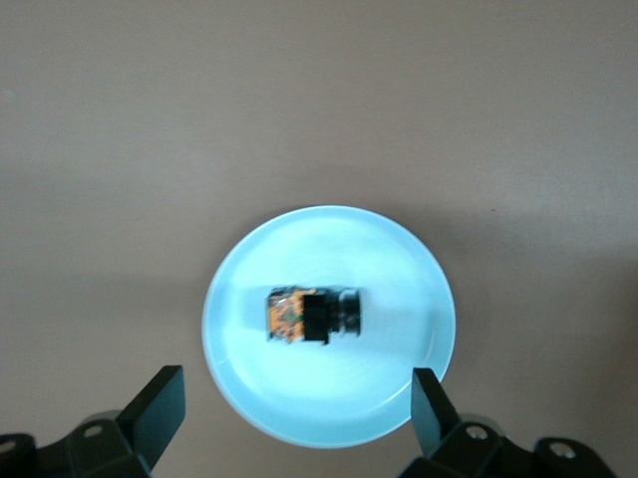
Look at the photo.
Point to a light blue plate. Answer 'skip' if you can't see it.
(244,261)

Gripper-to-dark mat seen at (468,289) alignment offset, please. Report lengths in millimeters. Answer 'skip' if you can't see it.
skip

